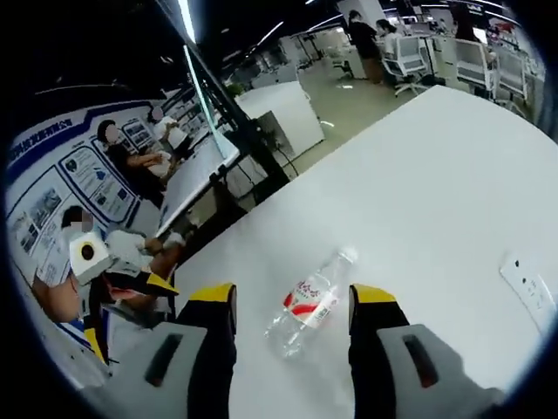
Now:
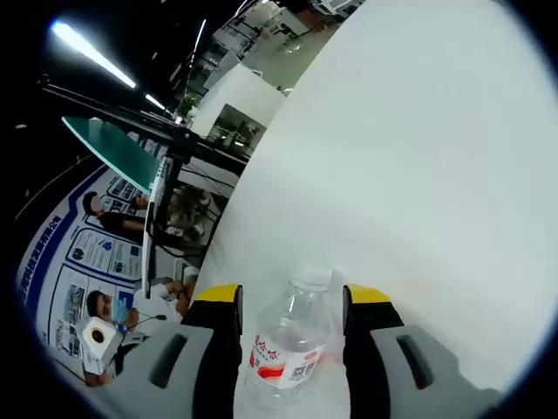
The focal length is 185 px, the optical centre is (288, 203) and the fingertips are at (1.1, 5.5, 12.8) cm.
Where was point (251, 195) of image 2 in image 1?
[292, 202]
